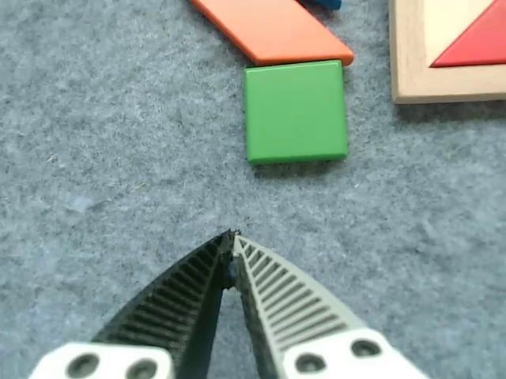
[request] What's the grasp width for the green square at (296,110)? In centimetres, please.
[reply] approx. 3.4 centimetres
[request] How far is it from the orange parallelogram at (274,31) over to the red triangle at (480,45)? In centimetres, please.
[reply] approx. 6.9 centimetres
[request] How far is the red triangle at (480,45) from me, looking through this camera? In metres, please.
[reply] approx. 0.119 metres
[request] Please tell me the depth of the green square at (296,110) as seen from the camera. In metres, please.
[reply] approx. 0.125 metres
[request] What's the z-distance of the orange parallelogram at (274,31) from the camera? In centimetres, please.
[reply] approx. 12.9 centimetres
